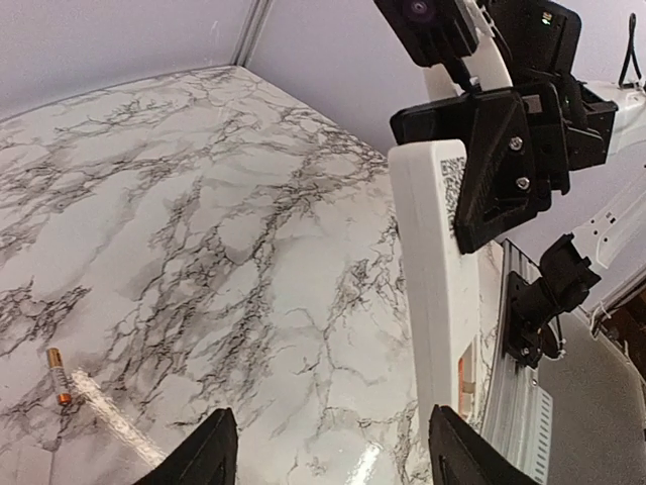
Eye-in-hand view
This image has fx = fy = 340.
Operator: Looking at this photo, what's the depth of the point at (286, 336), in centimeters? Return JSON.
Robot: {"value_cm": 29.8}
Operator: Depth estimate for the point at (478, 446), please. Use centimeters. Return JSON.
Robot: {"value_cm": 6.6}
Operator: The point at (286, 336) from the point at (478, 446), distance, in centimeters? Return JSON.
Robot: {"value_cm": 24.5}
